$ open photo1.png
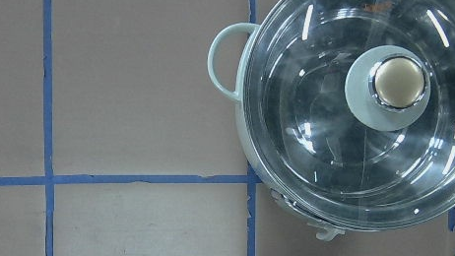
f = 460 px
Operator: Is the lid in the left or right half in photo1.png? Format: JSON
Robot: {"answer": "right"}
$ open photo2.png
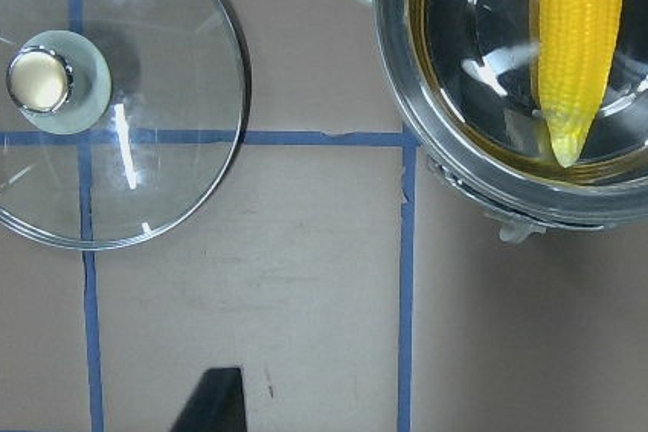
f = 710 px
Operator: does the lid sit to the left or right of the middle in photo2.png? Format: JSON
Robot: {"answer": "left"}
